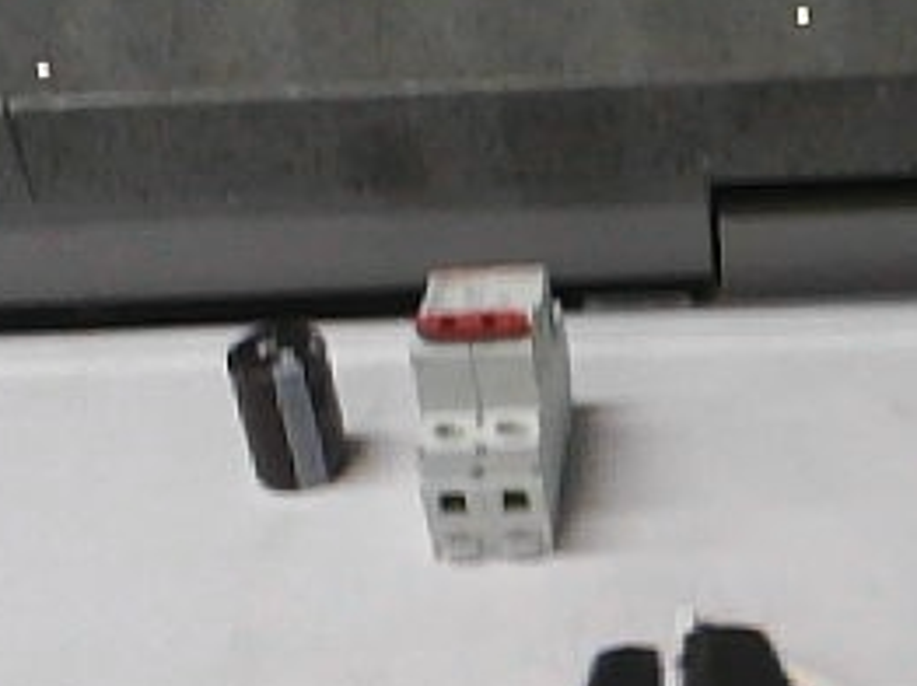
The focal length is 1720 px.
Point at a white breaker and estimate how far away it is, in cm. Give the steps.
Pixel: (491, 334)
Endpoints: (490, 267), (490, 554)
Span in pixels = 554 - 267 = 287 px
Actual span ~ 8.3 cm
Distance from the camera = focal length * actual span / span in pixels = 1720 * 8.3 / 287 = 49.7 cm
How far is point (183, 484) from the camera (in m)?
0.54
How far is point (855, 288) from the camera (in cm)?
60.4
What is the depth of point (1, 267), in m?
0.62
